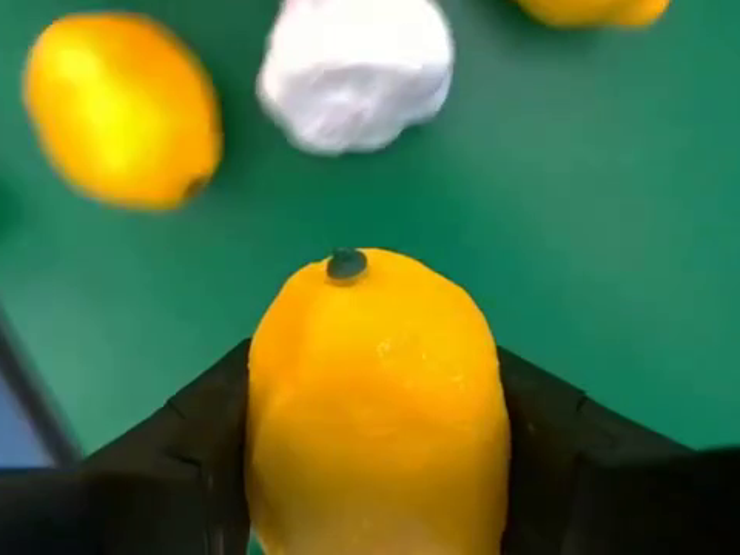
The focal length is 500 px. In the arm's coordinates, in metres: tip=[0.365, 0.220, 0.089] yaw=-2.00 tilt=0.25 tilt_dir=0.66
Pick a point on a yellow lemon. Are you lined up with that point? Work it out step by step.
Yellow lemon: at (372, 378)
Spot straight below the gripper: (346, 361)
Offset right in the image ≈ 0.008 m
Offset up in the image ≈ 0.013 m (as if seen from straight overhead; perspective puts the point's pixel below the landing spot)
Image right, in the arm's axes = (cos(yaw), sin(yaw)) = (cos(-2.00), sin(-2.00)) = (-0.416, -0.909)
Image up, in the arm's axes = (-sin(yaw), cos(yaw)) = (0.909, -0.416)
Move = offset right × image right + offset up × image up = 0.008 × (-0.416, -0.909) + 0.013 × (0.909, -0.416) = (0.008, -0.013) m
Target = tip + move = (0.365, 0.220) + (0.008, -0.013) = (0.373, 0.207) m
Distance to move = √(0.008² + (-0.013)²) = 0.015 m
Lined up (within 0.02 m)? 0.015 < 0.02, so yes
